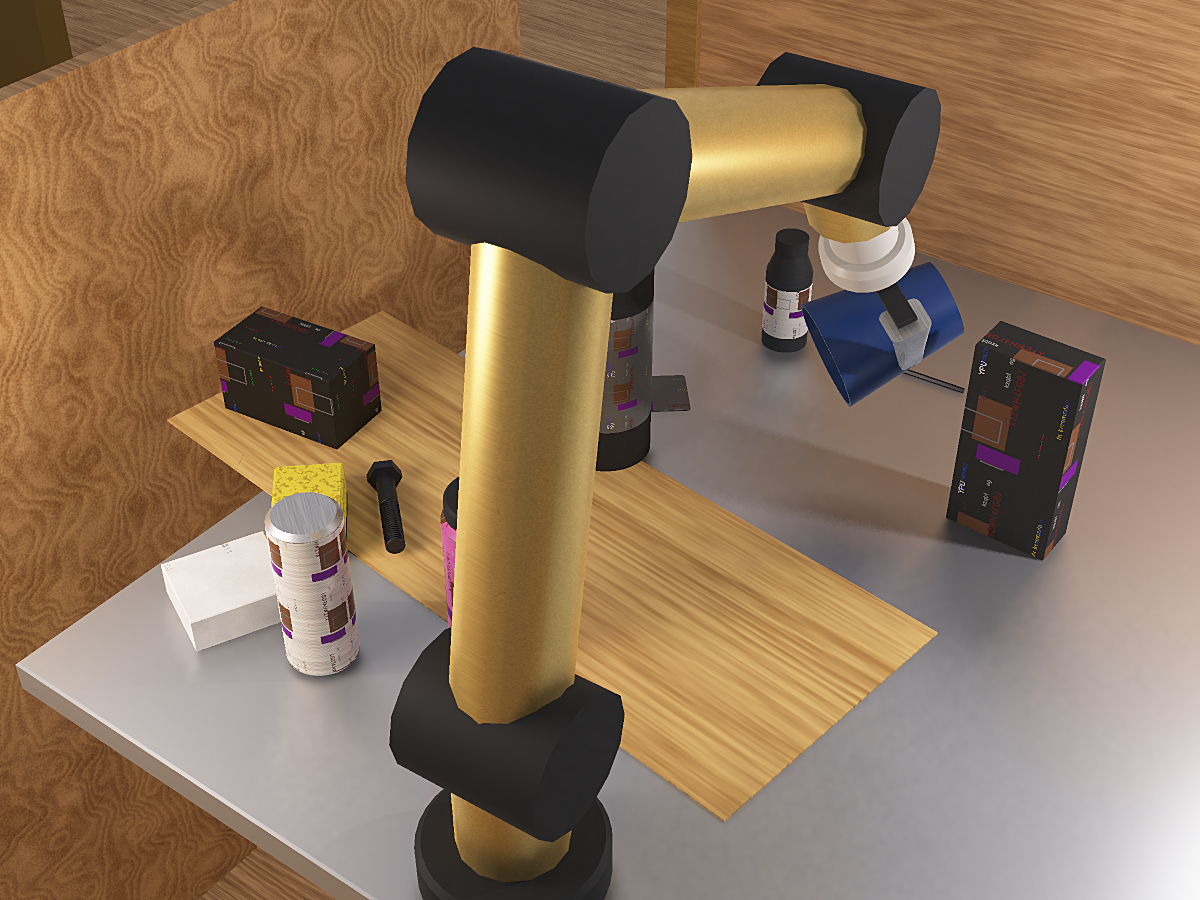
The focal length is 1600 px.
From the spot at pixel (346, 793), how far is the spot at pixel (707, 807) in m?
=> 0.24 m
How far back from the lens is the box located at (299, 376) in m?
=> 1.33 m
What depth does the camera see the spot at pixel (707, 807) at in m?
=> 1.06 m
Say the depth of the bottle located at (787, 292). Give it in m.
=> 1.44 m
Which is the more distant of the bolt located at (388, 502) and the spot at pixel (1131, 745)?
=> the bolt located at (388, 502)
